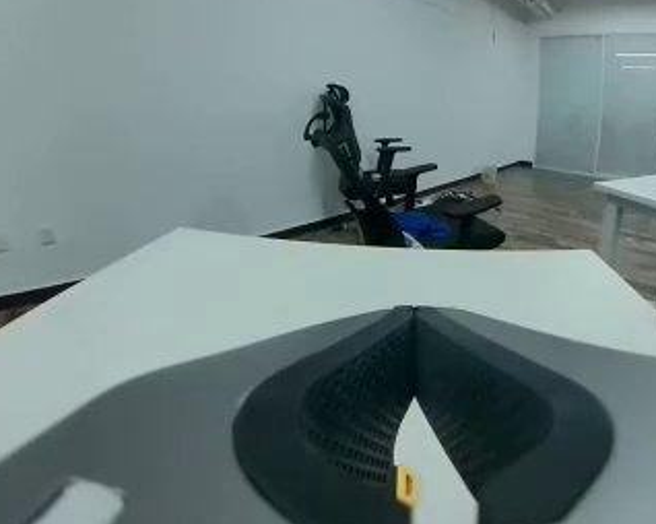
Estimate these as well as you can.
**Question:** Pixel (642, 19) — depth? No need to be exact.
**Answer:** The depth is 118 inches.

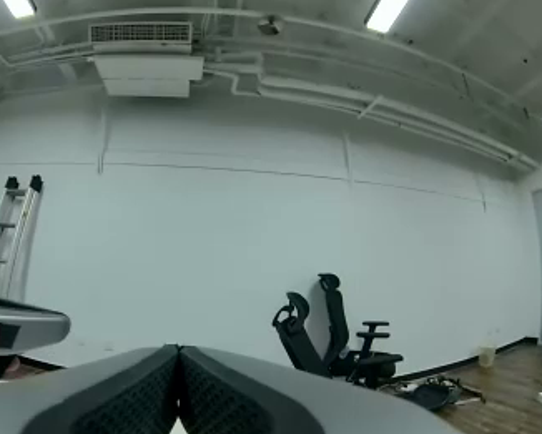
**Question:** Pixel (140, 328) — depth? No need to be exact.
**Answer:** The depth is 104 inches.

